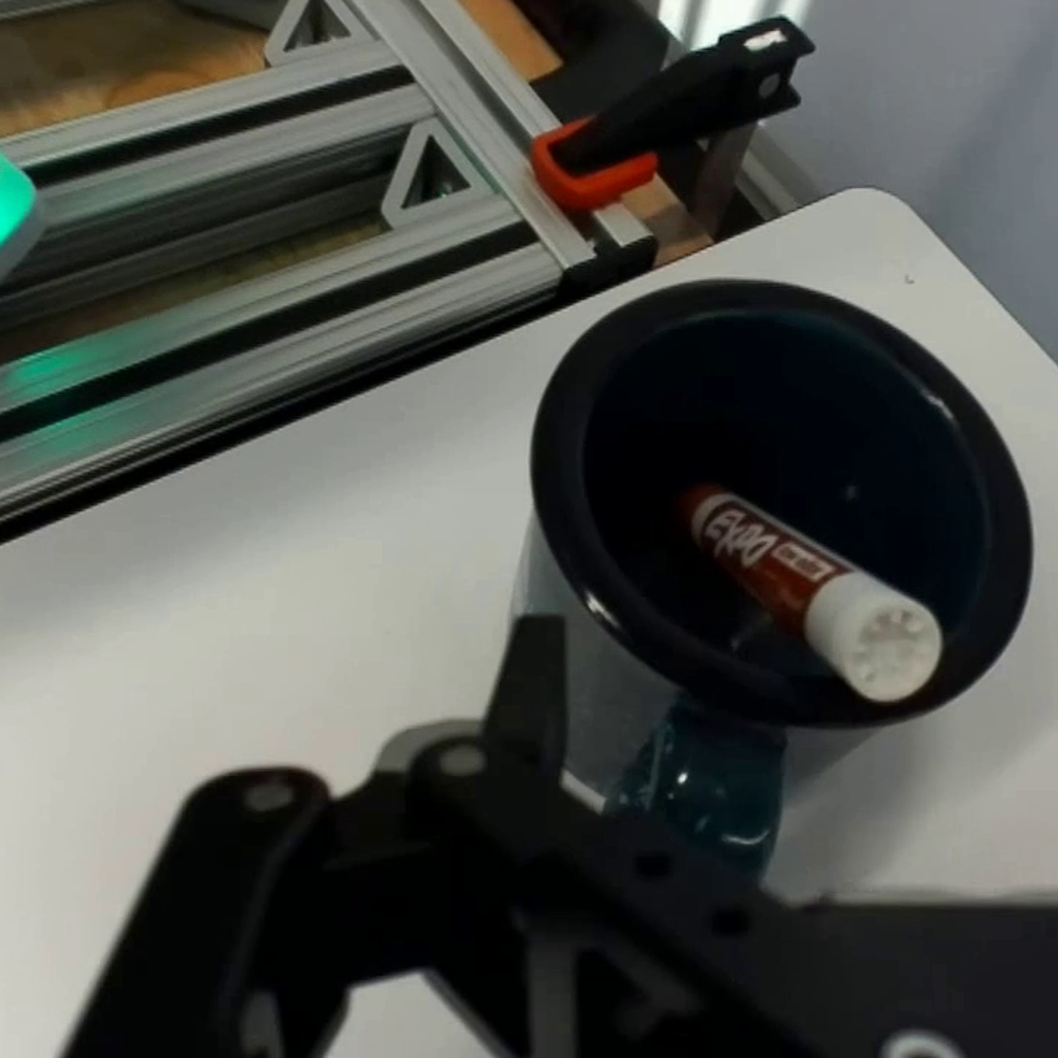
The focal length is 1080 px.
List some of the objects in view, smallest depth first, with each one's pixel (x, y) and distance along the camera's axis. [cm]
dark blue mug: [688, 709], 19.6 cm
black orange clamp: [744, 78], 36.5 cm

